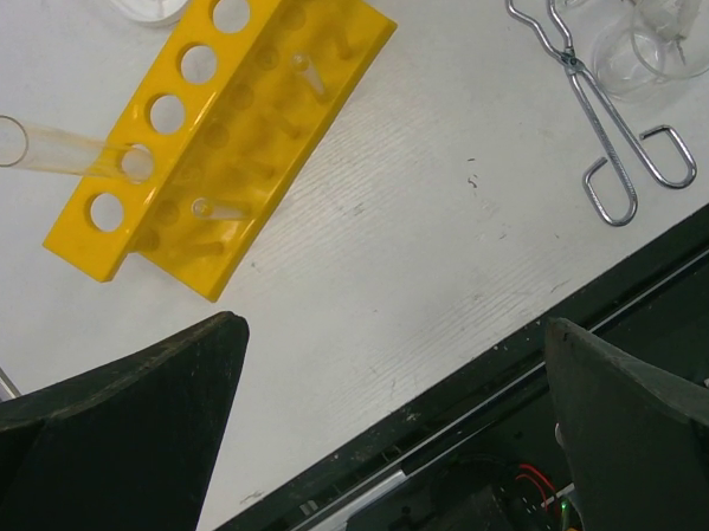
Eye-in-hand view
distance from camera to pixel <250, 468>?
A. 0.818 meters
B. 0.396 meters
C. 0.192 meters
D. 0.093 meters
Answer: B.
Checking: how far is pixel <276, 110> from my camera right now?
A. 0.356 meters
B. 0.166 meters
C. 1.624 meters
D. 0.760 meters
Answer: A.
So is pixel <606, 299> further from the camera than 0.9 meters, would you say?
A. No
B. Yes
Answer: A.
How far off is pixel <139, 17> from whoever took this picture?
A. 0.368 meters
B. 0.861 meters
C. 0.563 meters
D. 1.318 meters
Answer: A.
How far is pixel <352, 360> from where the picture was taken?
A. 1.332 meters
B. 0.578 meters
C. 0.877 meters
D. 0.381 meters
Answer: D.
Tell me if pixel <18, 84> is nearer to the camera than 0.16 meters.
A. Yes
B. No
Answer: B.
distance camera pixel <607, 121>
A. 0.180 meters
B. 0.346 meters
C. 1.280 meters
D. 0.666 meters
Answer: B.
How far off is pixel <606, 299> from pixel <18, 84>?
A. 0.234 meters
B. 1.679 meters
C. 0.870 meters
D. 0.451 meters
Answer: D.
